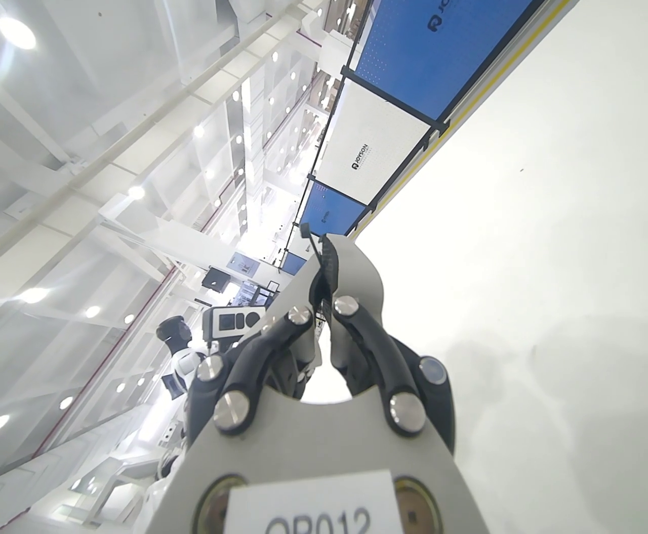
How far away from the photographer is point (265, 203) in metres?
7.279

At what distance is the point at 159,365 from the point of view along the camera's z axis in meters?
6.394

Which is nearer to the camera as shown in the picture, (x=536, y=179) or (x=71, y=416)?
(x=536, y=179)

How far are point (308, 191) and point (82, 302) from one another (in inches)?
215.71

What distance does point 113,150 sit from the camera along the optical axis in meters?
4.462

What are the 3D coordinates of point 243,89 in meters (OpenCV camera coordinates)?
(-2.234, -4.428, 6.088)

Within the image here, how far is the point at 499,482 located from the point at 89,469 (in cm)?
836.9

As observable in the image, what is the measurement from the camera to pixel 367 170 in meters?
2.703

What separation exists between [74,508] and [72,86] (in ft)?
25.138

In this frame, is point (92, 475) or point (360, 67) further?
point (92, 475)

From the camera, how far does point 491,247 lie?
0.223 meters

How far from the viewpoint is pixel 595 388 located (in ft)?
0.379

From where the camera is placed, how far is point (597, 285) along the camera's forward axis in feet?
0.440

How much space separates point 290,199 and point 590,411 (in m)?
7.549

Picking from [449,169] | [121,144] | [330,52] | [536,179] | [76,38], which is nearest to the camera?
[536,179]

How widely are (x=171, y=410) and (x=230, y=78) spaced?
8767mm

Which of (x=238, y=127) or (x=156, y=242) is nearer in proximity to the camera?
(x=156, y=242)

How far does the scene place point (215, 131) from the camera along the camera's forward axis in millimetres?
6029

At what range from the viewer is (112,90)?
428.0cm

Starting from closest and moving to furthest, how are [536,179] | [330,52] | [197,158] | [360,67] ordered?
1. [536,179]
2. [360,67]
3. [197,158]
4. [330,52]

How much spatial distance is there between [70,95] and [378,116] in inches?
209.07

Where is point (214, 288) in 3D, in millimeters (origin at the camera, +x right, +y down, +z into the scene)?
(-2715, 826, 5485)

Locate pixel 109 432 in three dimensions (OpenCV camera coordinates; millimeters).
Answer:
(-5272, 4329, 5378)
